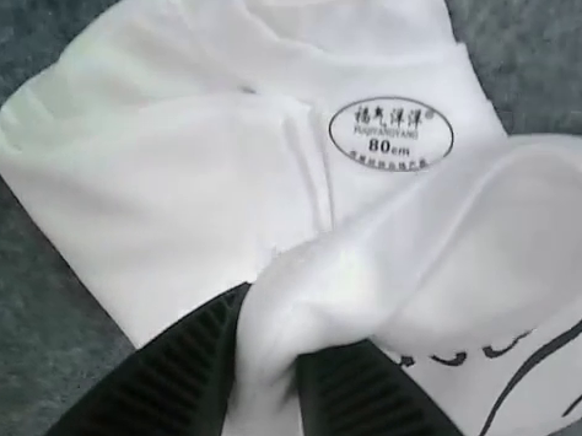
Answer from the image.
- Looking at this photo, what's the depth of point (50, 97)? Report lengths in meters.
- roughly 0.15 meters
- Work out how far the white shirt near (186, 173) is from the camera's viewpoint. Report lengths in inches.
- roughly 6 inches
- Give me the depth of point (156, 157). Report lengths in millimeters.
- roughly 142 millimeters
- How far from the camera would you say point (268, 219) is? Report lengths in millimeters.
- roughly 148 millimeters
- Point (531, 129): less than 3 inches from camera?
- no
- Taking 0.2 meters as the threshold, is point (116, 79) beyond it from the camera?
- no
